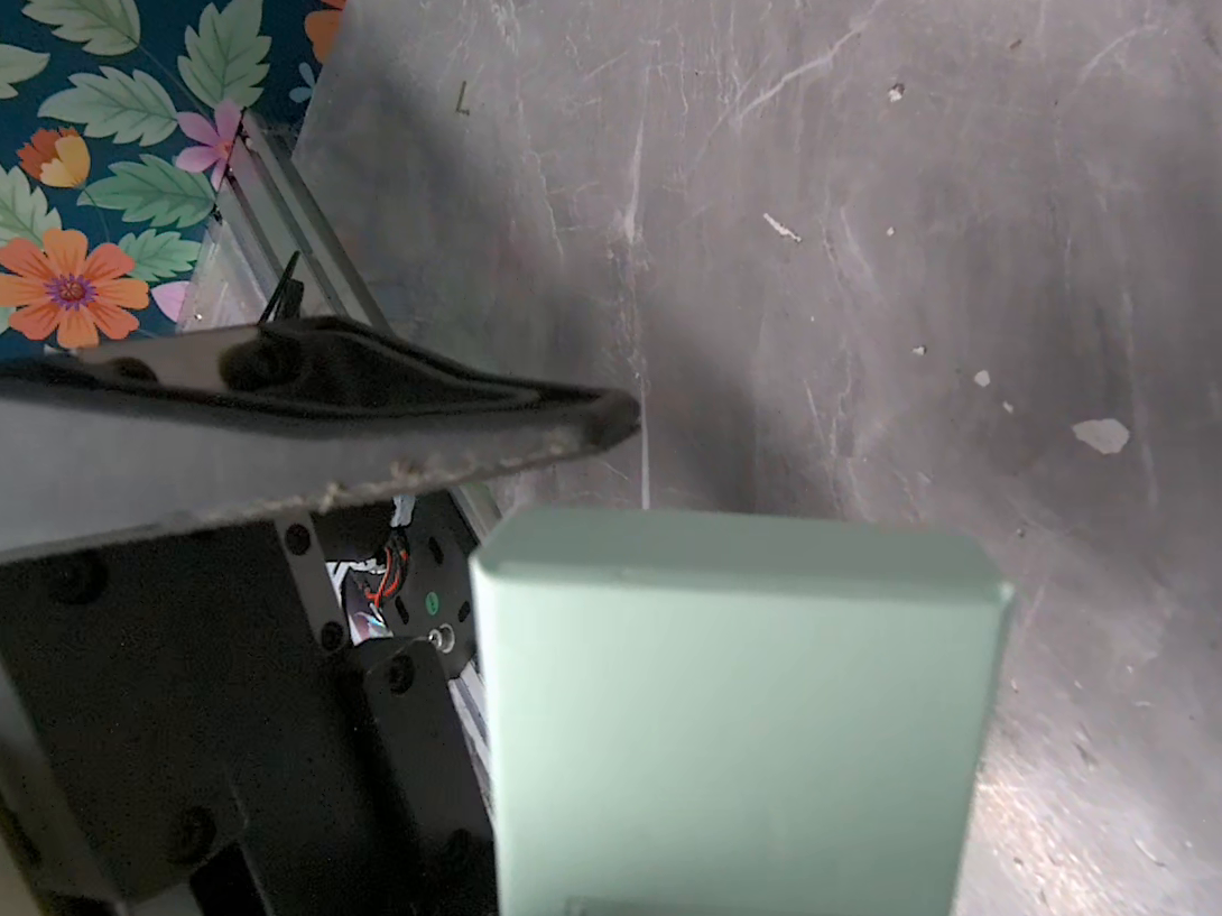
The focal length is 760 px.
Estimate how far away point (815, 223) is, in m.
0.256
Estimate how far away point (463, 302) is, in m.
0.375
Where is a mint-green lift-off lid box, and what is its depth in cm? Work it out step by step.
Pixel: (738, 672)
Edge pixels: (497, 834), (958, 868)
Apparent span = √((958 - 497)² + (868 - 834)²) = 462 px
Physical span ≈ 5.2 cm
Depth = focal length · physical span / apparent span = 760 · 5.2 / 462 = 8.6 cm
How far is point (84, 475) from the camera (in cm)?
8.8
